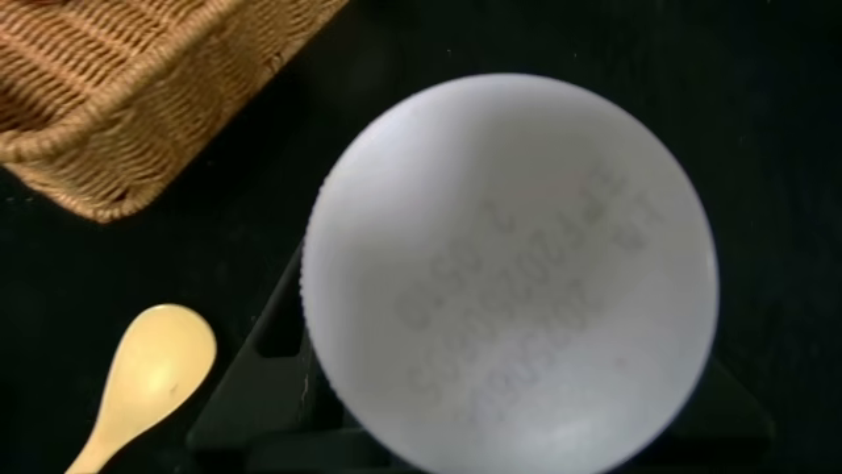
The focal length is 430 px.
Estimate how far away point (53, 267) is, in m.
0.200
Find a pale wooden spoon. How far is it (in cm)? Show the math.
Position in the image: (148, 379)
Endpoints: (106, 380), (172, 413)
Apparent span = sqrt((172 - 106)^2 + (413 - 380)^2) = 74 px
Actual span: about 3.2 cm
Depth = focal length * actual span / apparent span = 430 * 3.2 / 74 = 18.6 cm
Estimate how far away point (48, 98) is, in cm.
22.0
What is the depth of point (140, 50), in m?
0.237
